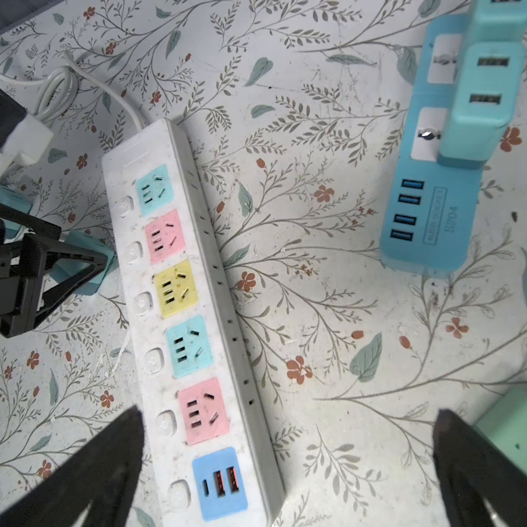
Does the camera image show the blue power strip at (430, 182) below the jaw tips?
no
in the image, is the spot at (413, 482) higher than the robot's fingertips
no
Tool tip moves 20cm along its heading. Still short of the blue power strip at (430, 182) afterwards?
no
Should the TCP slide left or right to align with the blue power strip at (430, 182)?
right
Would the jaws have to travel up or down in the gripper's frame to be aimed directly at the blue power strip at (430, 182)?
up
